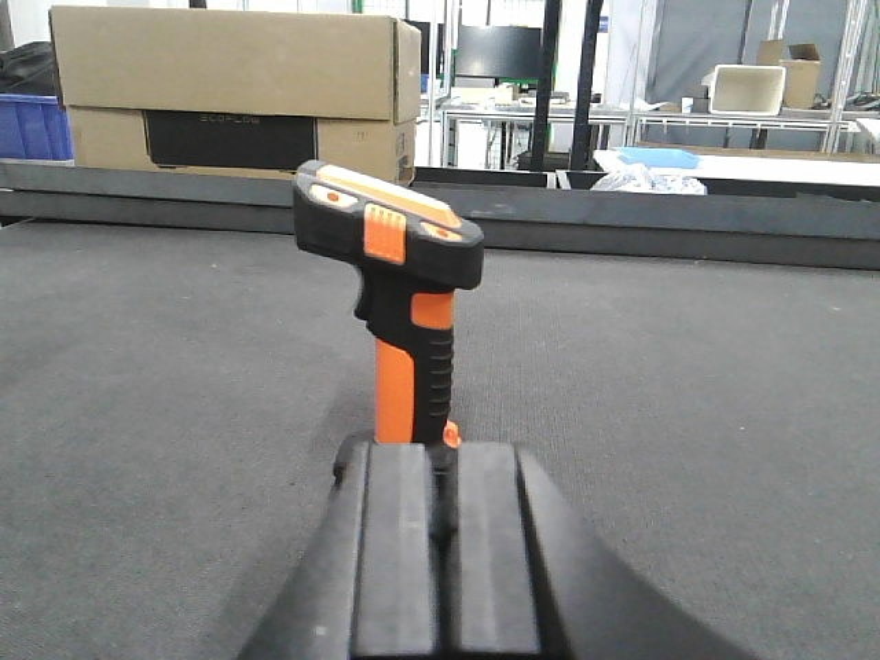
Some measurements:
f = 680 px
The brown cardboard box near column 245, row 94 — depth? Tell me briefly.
Roughly 95.0 centimetres.
